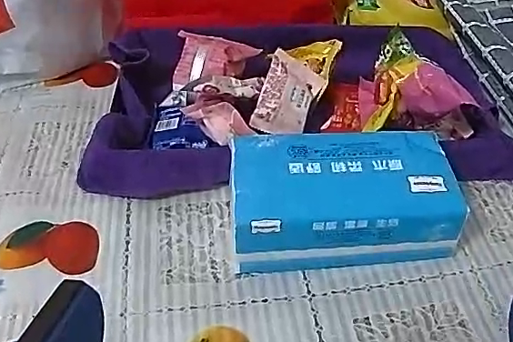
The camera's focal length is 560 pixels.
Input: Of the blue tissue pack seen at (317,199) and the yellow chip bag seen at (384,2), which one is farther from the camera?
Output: the yellow chip bag
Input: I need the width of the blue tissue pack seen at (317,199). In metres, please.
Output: roughly 0.092 metres
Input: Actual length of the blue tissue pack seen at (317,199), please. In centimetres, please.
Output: roughly 15.3 centimetres
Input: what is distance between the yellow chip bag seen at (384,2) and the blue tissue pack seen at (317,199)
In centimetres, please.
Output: roughly 34.7 centimetres
